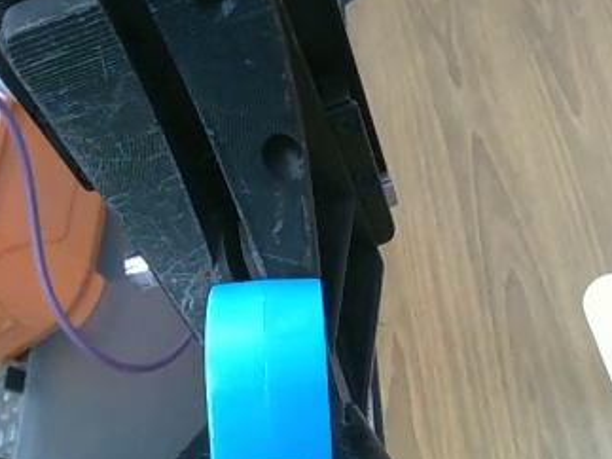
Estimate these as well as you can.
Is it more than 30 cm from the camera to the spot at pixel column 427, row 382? yes
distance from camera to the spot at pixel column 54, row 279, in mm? It's 794 mm away.
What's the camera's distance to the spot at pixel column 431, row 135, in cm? I'd say 57.3 cm.
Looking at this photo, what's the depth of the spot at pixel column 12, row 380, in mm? It's roughly 895 mm from the lens.
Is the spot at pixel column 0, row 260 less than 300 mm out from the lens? no
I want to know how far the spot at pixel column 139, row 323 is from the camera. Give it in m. The camera is 0.749 m from the spot at pixel column 139, row 323.
